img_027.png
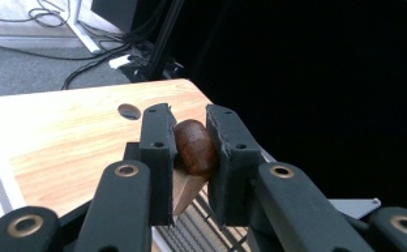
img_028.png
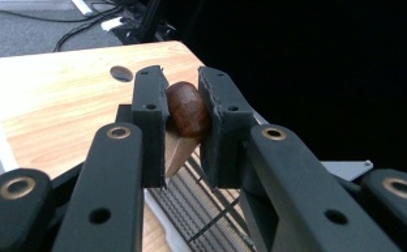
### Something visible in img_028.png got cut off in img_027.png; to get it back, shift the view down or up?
down

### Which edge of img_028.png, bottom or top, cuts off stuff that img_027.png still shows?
top

